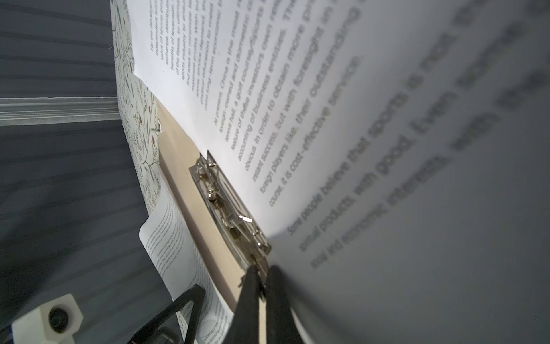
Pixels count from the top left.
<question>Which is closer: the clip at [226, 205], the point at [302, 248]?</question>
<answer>point at [302, 248]</answer>
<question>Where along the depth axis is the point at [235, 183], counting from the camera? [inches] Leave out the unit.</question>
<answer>4.2</answer>
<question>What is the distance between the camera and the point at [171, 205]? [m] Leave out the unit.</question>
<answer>0.226</answer>
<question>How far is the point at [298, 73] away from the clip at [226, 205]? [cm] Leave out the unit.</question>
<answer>8.5</answer>
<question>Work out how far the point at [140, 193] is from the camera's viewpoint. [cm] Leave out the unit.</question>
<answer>58.0</answer>
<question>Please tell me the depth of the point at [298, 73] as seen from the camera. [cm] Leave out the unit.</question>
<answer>6.1</answer>
